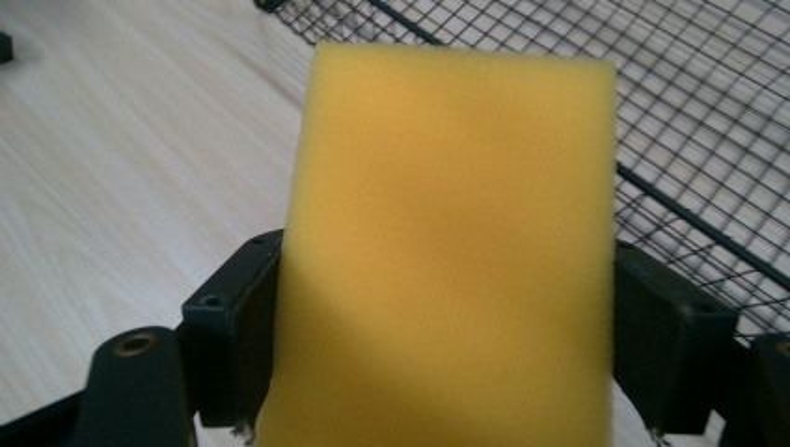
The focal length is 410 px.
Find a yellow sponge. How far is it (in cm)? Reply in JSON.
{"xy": [448, 252], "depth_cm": 8.1}
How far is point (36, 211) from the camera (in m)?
0.234
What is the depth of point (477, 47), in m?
0.249
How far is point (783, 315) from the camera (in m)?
0.189
